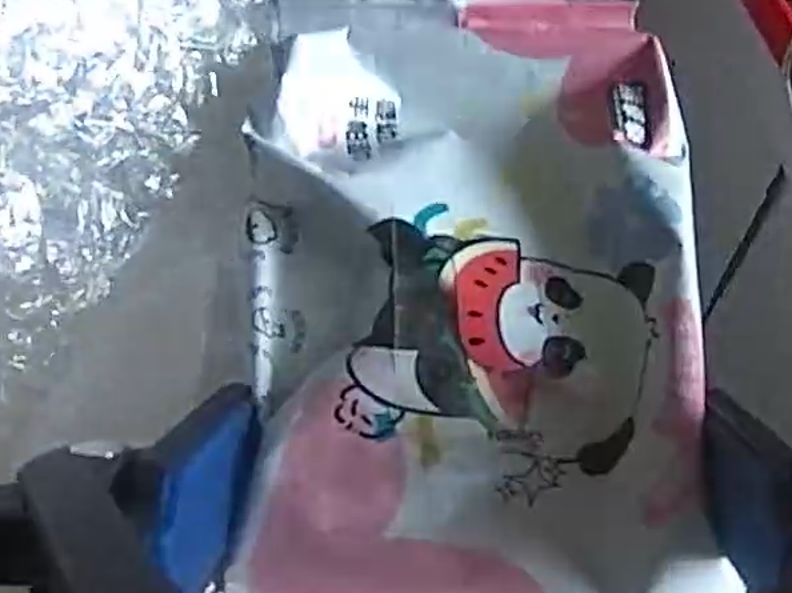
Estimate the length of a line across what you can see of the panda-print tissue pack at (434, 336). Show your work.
Physical size ≈ 7.0 cm
Edges: (251, 327), (701, 351)
Apparent size = sqrt((701 - 251)^2 + (351 - 327)^2) = 451 px
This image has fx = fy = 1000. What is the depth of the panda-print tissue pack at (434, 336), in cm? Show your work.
Distance = focal length * physical size / apparent size = 1000 * 7.0 / 451 = 15.5 cm
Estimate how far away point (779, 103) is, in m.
0.214
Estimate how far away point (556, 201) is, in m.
0.166
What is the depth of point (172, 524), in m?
0.101
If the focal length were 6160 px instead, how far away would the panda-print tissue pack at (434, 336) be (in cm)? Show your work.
Distance = focal length * physical size / apparent size = 6160 * 7.0 / 451 = 95.6 cm
